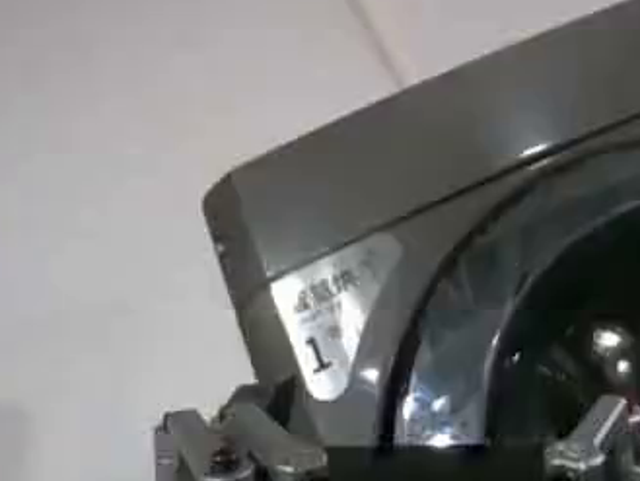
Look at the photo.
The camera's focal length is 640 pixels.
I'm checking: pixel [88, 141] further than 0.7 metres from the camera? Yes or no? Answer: yes
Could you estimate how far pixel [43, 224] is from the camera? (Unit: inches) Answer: about 61.8 inches
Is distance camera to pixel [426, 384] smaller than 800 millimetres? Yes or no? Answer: yes
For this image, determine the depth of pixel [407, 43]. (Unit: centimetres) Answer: about 164.7 centimetres
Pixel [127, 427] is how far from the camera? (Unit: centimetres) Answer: about 131.2 centimetres
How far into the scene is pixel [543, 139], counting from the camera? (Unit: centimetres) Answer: about 60.7 centimetres
